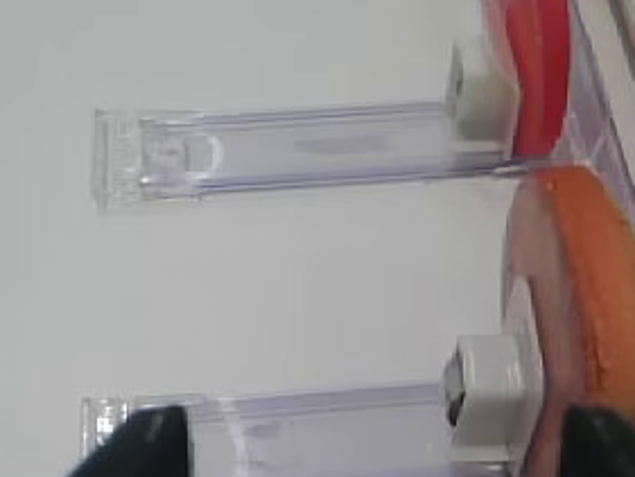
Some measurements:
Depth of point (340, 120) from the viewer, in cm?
about 40.5 cm
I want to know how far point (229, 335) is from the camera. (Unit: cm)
about 35.7 cm
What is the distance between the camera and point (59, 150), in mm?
about 398 mm
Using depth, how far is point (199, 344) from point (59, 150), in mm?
about 95 mm
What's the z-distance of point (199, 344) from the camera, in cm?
about 35.5 cm
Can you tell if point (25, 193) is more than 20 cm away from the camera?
yes
